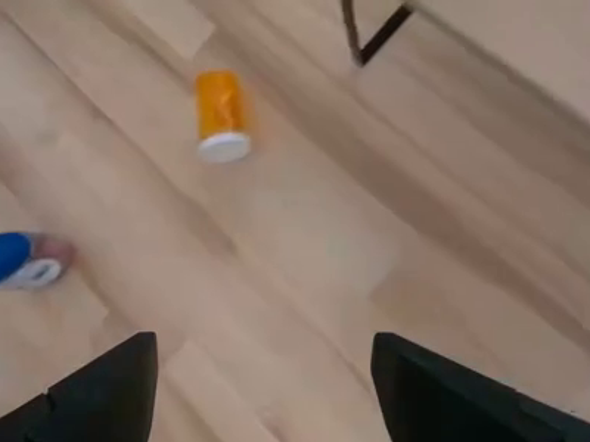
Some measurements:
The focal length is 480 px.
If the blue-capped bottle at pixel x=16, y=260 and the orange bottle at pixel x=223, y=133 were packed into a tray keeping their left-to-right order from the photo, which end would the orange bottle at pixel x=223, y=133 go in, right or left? right
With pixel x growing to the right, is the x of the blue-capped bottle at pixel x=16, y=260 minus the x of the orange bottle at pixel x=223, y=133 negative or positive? negative
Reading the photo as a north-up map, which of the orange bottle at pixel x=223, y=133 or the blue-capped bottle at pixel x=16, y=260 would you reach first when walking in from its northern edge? the orange bottle
